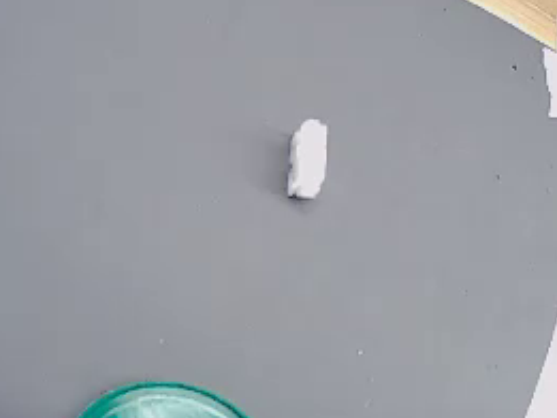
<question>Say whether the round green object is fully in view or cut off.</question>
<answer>Cut off by the bottom edge</answer>
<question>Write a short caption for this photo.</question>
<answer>A small white piece lies on a grey surface, with a green rounded object nearby.</answer>
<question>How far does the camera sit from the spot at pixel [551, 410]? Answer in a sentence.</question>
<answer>The z-distance from the camera to the spot at pixel [551, 410] is 24.5 centimetres.</answer>
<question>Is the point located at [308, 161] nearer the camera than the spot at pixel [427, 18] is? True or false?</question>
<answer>True.</answer>
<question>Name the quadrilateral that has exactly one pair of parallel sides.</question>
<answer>A trapezoid (trapezium)</answer>
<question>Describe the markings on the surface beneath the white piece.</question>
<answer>It is mostly plain, with a few tiny dark and light specks.</answer>
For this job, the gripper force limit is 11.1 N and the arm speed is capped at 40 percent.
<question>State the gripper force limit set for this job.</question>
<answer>The gripper force limit is 11.1 N.</answer>
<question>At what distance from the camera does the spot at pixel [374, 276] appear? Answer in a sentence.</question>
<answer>The estimated depth of the spot at pixel [374, 276] from the camera is 25.0 centimetres.</answer>
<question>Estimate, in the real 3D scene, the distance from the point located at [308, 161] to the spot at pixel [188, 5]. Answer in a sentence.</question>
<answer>The point located at [308, 161] and the spot at pixel [188, 5] sit about 9.7 centimetres from each other.</answer>
